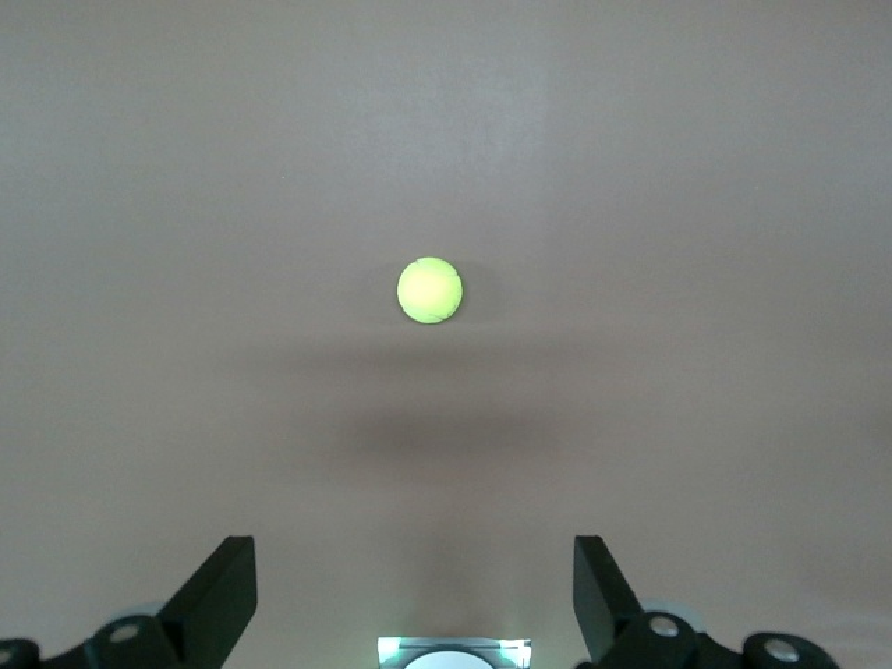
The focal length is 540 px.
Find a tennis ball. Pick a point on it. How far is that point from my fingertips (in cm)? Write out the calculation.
Where the fingertips would meet: pixel (416, 544), depth: about 16.4 cm
Tennis ball: pixel (428, 293), depth: about 52.9 cm
Forward = object depth - fingertip depth = 52.9 - 16.4 = 36.5 cm
Right of the fingertips: about -1.1 cm
Down from the fingertips: about -10.8 cm
Total distance = sqrt(forward^2 + right^2 + down^2) = sqrt(36.5^2 + (-1.1)^2 + (-10.8)^2) = 38.1 cm
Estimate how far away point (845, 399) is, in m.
0.60
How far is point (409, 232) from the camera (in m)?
0.57
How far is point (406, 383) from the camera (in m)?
0.60
